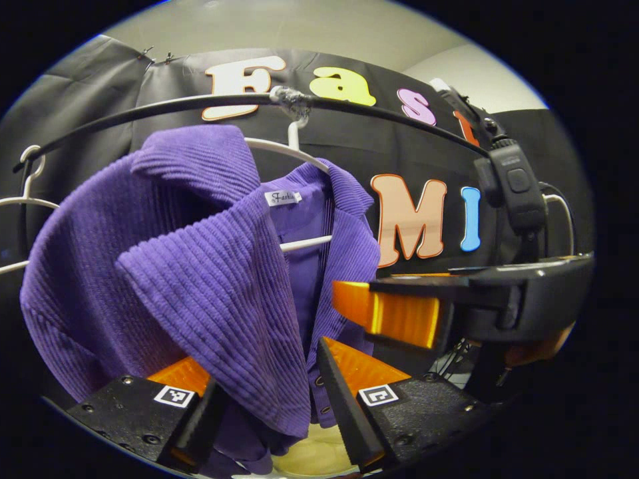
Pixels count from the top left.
Between the black rail at (x=171, y=106) and the surface at (x=141, y=209), the greater distance from the camera belongs to the black rail at (x=171, y=106).
In camera coordinates, the surface at (x=140, y=184) has a depth of 6 cm.
The scene depth at the surface at (x=255, y=118) is 49 cm.
A straight line from the black rail at (x=171, y=106) to the surface at (x=220, y=150) would be 14 cm long.
The estimated depth of the surface at (x=220, y=150) from the camera is 9 cm.
The surface at (x=349, y=137) has a depth from the camera of 56 cm.
The distance between the lens and the surface at (x=425, y=237) is 63 cm.
